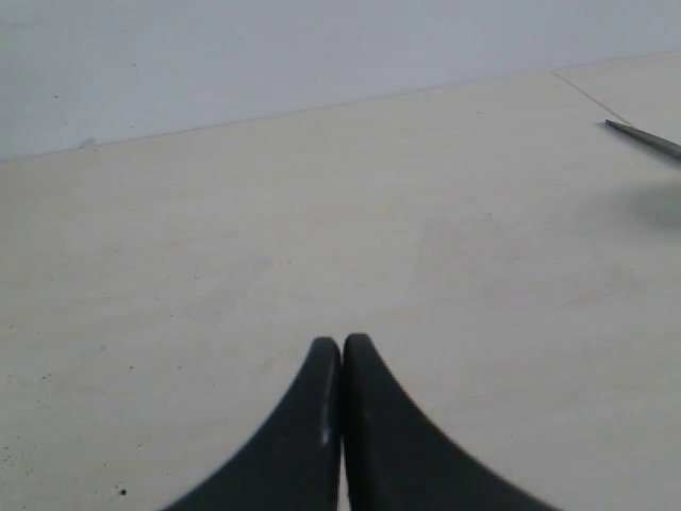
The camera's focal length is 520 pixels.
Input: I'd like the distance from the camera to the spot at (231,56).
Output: 25.3in
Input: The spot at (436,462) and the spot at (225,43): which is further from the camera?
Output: The spot at (225,43)
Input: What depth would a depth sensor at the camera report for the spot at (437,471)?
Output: 2.6in
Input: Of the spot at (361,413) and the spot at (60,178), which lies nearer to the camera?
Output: The spot at (361,413)
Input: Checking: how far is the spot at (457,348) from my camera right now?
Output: 13.6in
